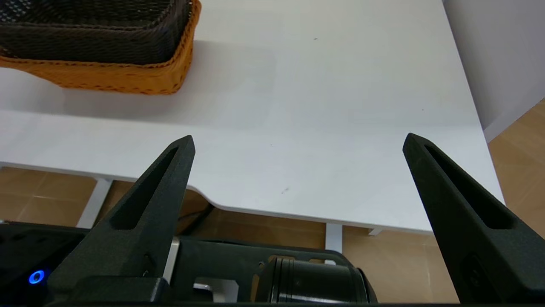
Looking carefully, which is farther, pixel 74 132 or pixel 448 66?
pixel 448 66

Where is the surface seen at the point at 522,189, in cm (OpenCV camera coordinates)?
(88.1, 12.1, 96.7)

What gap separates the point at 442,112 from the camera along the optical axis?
0.452m

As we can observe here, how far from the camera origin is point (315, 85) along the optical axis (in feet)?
1.596

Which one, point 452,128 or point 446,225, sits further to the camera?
point 452,128

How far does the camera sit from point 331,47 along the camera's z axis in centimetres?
53.5

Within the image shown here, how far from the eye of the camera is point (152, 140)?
43.4 cm

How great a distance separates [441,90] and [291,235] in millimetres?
613

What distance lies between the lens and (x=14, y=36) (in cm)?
37.6

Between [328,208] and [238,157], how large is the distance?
0.150 meters

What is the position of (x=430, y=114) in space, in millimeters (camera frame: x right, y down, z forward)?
(259, -66, 450)

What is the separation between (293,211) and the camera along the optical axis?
1.221 feet

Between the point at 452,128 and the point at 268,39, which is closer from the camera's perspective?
the point at 452,128

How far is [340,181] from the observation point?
39.4 centimetres

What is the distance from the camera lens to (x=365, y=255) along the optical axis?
883 mm

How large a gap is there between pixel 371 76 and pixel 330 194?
246mm

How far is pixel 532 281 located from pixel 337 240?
0.876 metres

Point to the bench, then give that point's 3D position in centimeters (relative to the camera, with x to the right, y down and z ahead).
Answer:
[340, 106], at (11.4, -8.1, 46.2)
